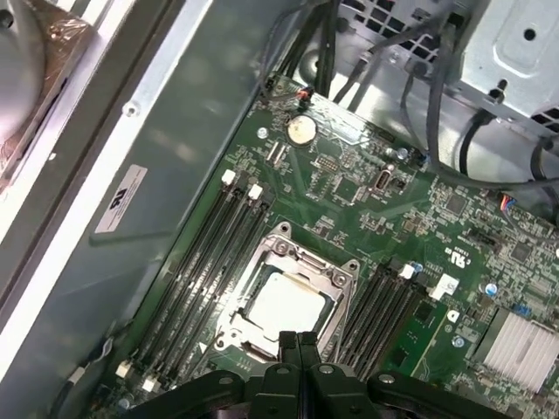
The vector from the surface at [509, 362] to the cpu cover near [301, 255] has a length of 16 cm.
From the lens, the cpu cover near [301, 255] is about 24 cm away.
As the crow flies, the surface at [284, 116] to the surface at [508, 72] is 13 cm.
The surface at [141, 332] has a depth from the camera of 24 cm.
